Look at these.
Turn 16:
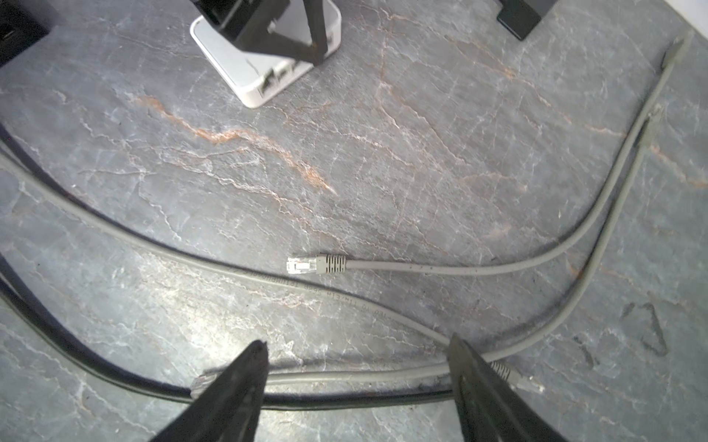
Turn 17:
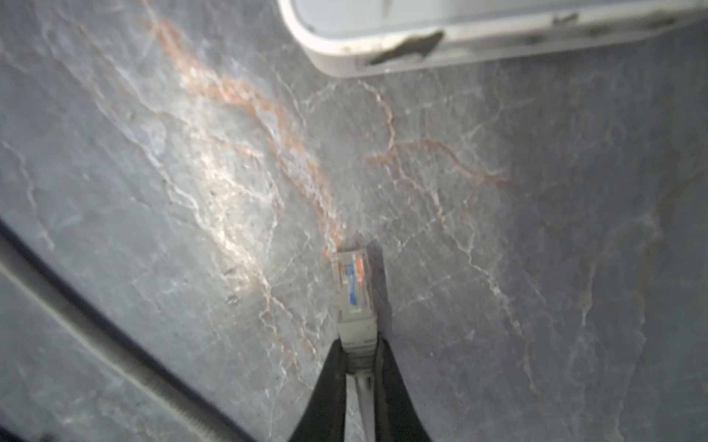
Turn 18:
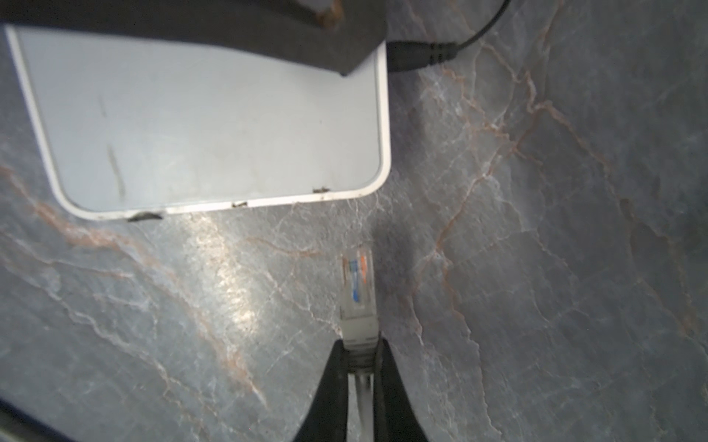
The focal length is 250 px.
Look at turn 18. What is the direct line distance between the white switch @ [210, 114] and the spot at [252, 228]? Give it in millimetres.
Between the white switch @ [210, 114] and the spot at [252, 228], the distance is 44mm.
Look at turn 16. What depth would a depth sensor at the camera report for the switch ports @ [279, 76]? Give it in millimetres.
The distance between the lens and the switch ports @ [279, 76] is 196mm.
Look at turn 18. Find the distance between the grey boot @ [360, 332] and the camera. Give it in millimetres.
The depth of the grey boot @ [360, 332] is 83mm.
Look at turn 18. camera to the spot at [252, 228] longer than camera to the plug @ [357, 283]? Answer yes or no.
Yes
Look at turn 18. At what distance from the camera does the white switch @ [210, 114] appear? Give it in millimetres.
Relative to the camera, the white switch @ [210, 114] sits at a depth of 73mm.
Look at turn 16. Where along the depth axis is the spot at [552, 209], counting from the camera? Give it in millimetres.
The camera sees the spot at [552, 209] at a depth of 222mm.
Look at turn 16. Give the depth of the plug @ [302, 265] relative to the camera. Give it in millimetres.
The plug @ [302, 265] has a depth from the camera of 183mm.
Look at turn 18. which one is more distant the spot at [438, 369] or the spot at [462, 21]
Looking at the spot at [438, 369] and the spot at [462, 21], the one further back is the spot at [438, 369].
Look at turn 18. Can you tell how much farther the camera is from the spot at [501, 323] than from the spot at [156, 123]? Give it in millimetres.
Relative to the camera, the spot at [501, 323] is deeper than the spot at [156, 123] by 40mm.
